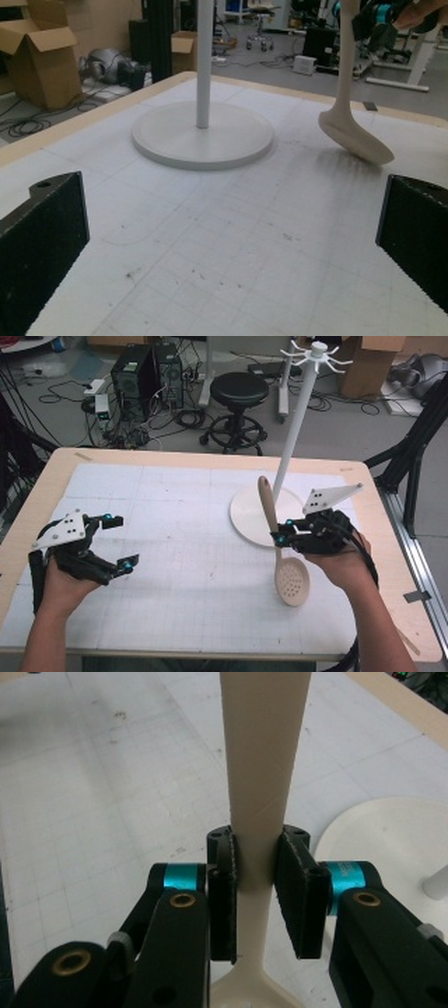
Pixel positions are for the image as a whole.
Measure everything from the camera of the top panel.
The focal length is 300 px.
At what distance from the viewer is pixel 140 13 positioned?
3179mm

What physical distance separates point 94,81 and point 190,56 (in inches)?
34.07

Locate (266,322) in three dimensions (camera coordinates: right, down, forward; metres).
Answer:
(0.029, 0.108, 0.214)

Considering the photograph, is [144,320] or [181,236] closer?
[144,320]

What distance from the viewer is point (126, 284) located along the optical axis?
0.752 feet

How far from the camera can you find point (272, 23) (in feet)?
14.44

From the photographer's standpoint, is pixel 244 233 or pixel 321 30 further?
pixel 321 30

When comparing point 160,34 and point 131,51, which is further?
point 131,51

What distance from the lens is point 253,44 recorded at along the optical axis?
13.480 feet

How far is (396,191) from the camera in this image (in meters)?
0.08

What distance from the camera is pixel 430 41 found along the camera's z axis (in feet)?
9.14

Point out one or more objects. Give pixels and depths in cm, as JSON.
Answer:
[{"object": "mat", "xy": [220, 245], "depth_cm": 27.5}, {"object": "hanging spoon bowl", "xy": [356, 137], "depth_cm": 40.7}]

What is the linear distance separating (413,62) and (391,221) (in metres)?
3.73

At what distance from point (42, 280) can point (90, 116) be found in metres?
0.49

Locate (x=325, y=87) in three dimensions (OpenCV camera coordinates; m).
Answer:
(0.928, -0.742, 2.864)

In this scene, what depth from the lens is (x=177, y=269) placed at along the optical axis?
248 mm

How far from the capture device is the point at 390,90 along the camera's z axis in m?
2.91

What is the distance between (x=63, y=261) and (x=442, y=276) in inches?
3.57
